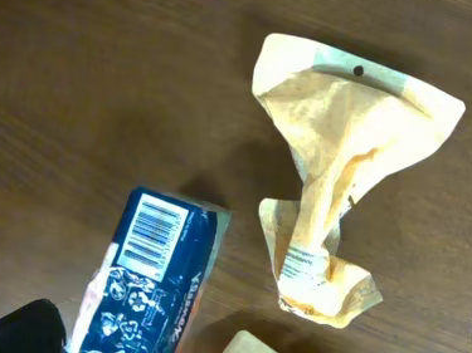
How far does the camera sit from the tan paper packet at (363,119)?
a. 0.269 m b. 0.582 m

a. 0.269 m

How far does the camera sit from the blue packet at (145,288)?
a. 0.142 m b. 0.084 m c. 0.411 m d. 0.242 m

d. 0.242 m

How far left or right should I steer the arm to line up with the tan paper packet at (363,119)?
a. 0.052 m to the left b. 0.052 m to the right

b. 0.052 m to the right

Lateral shift needed to align the end effector with the blue packet at (145,288)?
a. 0.082 m to the right b. 0.082 m to the left

b. 0.082 m to the left

